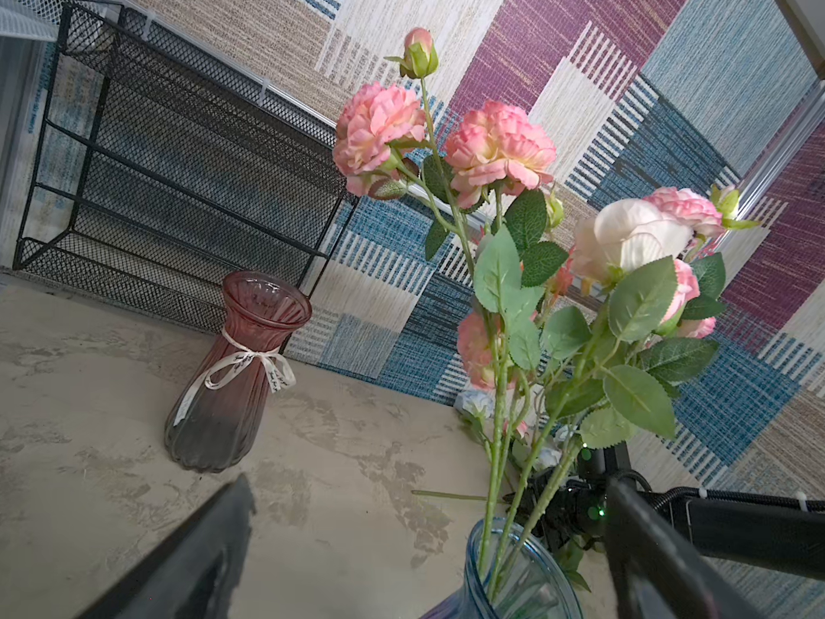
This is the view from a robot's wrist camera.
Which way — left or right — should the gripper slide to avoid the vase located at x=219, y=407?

right

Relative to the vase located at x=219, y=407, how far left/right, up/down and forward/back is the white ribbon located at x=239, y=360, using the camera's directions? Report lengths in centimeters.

3.2 right, 5.3 up and 2.2 back

